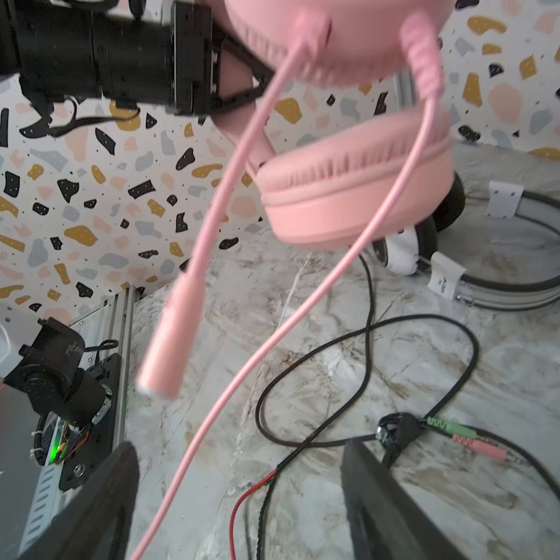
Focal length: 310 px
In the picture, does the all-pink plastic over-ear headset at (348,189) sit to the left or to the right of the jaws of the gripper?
right
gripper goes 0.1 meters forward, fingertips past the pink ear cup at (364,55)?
yep
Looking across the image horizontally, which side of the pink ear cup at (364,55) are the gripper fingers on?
left
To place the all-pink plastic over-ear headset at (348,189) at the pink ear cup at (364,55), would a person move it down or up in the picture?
up
